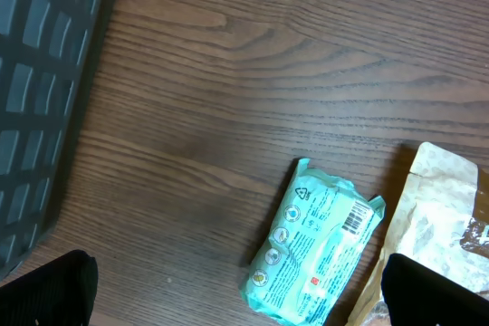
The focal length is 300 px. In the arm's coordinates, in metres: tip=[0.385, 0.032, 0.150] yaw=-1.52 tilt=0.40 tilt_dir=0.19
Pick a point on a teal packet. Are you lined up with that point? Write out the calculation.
Teal packet: at (303, 263)
Going straight down, the gripper lands at: (245, 192)
Error right in the picture ~ 0.046 m
Error up in the picture ~ -0.050 m
Picture right, in the arm's axes = (cos(yaw), sin(yaw)) = (cos(-1.52), sin(-1.52)) = (0.051, -0.999)
Picture up, in the arm's axes = (-sin(yaw), cos(yaw)) = (0.999, 0.051)
Move = error right * picture right + error up * picture up = 0.046 * (0.051, -0.999) + (-0.050) * (0.999, 0.051) = (-0.048, -0.049) m
New position = tip + move = (0.385, 0.032) + (-0.048, -0.049) = (0.337, -0.017) m
Length of the move = sqrt((-0.048)**2 + (-0.049)**2) = 0.069 m
Lined up (within 0.02 m)? 0.069 >= 0.02, so no
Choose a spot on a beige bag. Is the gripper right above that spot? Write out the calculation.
Beige bag: at (456, 226)
Going straight down, the gripper lands at: (245, 192)
Error right in the picture ~ 0.145 m
Error up in the picture ~ -0.013 m
Picture right, in the arm's axes = (cos(yaw), sin(yaw)) = (cos(-1.52), sin(-1.52)) = (0.051, -0.999)
Picture up, in the arm's axes = (-sin(yaw), cos(yaw)) = (0.999, 0.051)
Move = error right * picture right + error up * picture up = 0.145 * (0.051, -0.999) + (-0.013) * (0.999, 0.051) = (-0.006, -0.146) m
New position = tip + move = (0.385, 0.032) + (-0.006, -0.146) = (0.379, -0.114) m
Length of the move = sqrt((-0.006)**2 + (-0.146)**2) = 0.146 m
Lined up (within 0.02 m)? 0.146 >= 0.02, so no
